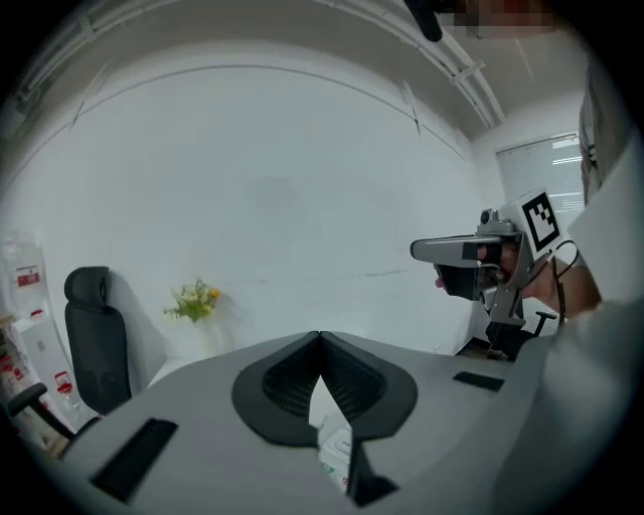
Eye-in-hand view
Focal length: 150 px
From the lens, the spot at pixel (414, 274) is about 76cm away.
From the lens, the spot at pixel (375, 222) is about 65cm away.
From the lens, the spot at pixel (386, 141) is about 65cm away.
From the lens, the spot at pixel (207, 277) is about 45cm away.
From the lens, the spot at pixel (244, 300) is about 50cm away.
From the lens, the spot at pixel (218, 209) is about 45cm away.
